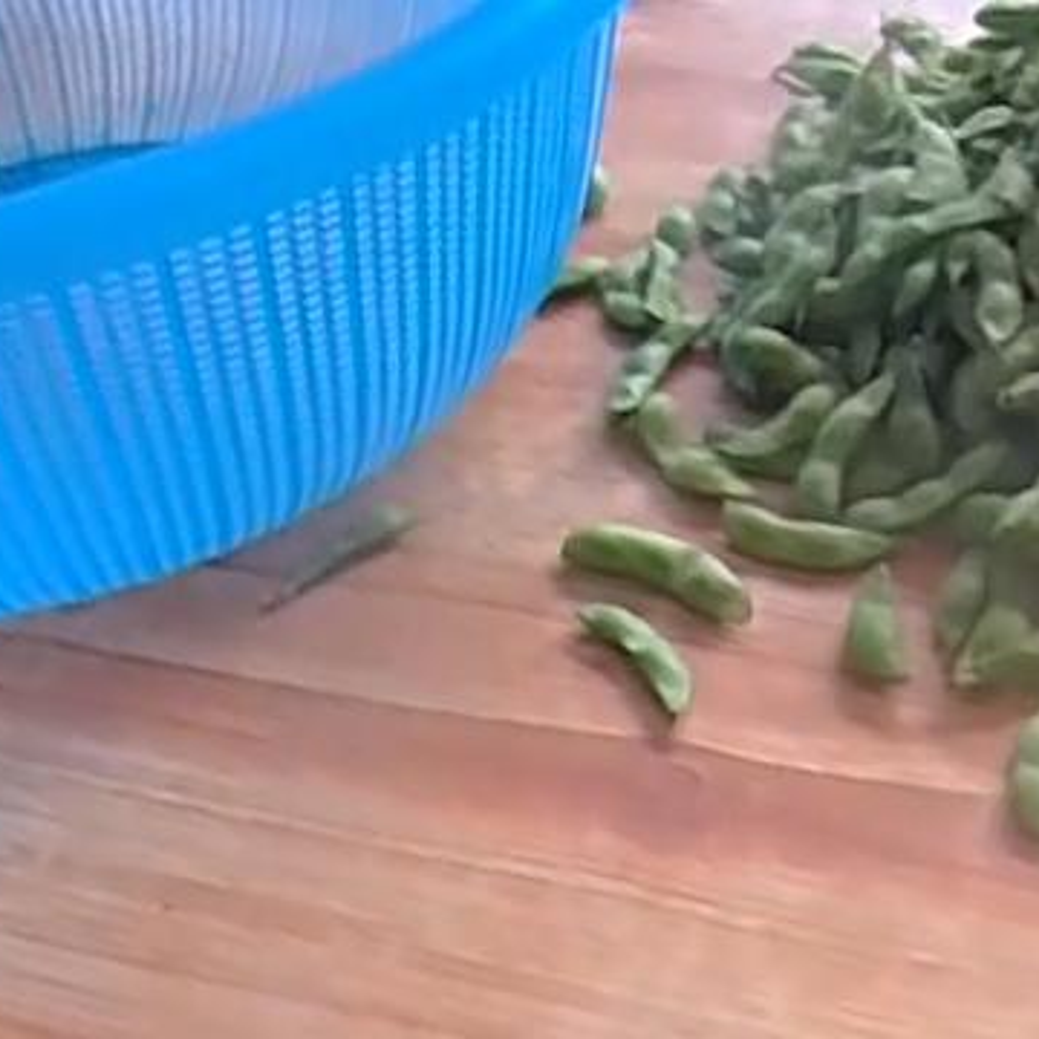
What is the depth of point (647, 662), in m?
0.436
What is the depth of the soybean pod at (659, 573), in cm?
46.7
